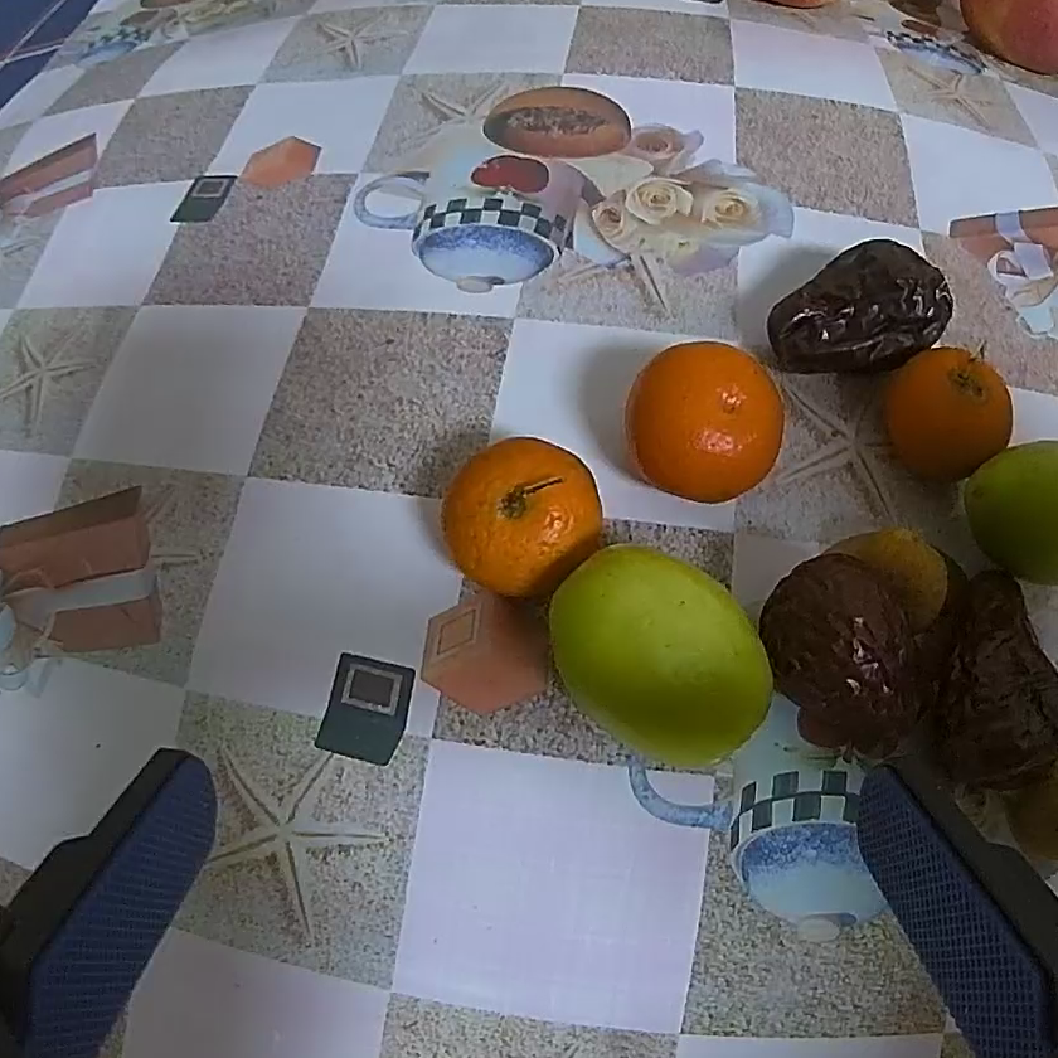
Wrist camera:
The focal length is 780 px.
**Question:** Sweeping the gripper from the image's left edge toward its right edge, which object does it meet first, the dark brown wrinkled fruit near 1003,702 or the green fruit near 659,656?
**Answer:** The green fruit

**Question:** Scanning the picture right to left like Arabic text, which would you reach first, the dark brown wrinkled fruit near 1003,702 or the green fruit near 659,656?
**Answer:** The dark brown wrinkled fruit

